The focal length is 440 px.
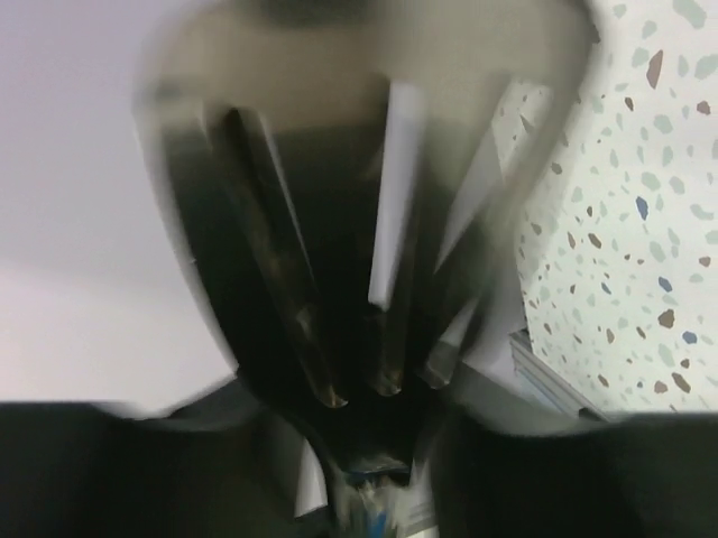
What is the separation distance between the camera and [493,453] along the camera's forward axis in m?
0.078

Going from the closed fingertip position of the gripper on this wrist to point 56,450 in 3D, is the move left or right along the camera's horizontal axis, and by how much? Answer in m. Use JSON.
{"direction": "left", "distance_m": 0.028}

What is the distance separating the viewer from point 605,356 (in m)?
0.532

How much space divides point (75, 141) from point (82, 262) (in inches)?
6.32

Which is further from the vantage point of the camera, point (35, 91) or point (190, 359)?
point (190, 359)

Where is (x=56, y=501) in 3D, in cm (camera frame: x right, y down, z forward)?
(-2.9, 2.1, 4.1)

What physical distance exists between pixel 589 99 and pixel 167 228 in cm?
53.1

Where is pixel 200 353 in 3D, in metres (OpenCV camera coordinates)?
(-0.258, 0.119, 0.676)

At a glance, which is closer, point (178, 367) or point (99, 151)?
point (99, 151)

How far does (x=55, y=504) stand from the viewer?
0.135 feet

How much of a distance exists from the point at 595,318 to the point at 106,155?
643 millimetres

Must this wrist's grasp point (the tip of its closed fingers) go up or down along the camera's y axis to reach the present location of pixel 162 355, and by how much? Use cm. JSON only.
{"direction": "down", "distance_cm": 10.3}

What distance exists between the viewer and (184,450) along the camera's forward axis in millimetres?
60

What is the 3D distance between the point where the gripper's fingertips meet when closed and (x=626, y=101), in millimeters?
353

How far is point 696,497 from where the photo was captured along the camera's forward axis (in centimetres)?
3.5

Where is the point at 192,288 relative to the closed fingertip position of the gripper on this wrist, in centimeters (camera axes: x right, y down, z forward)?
(-25.4, 0.1, 49.0)

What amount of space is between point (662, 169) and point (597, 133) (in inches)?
3.08

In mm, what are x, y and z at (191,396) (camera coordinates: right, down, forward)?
(-33, 23, 83)

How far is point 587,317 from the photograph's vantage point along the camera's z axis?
54.0cm

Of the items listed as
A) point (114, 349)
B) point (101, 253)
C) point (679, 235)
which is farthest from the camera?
point (114, 349)

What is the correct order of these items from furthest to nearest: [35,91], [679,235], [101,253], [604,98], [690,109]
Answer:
[101,253]
[35,91]
[604,98]
[679,235]
[690,109]

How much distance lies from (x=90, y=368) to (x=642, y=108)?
752 mm

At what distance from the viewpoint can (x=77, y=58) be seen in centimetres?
52.0

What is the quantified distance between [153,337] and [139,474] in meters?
0.671

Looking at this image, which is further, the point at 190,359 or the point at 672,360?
the point at 190,359

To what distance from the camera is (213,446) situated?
0.235 ft

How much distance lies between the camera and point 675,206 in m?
0.358
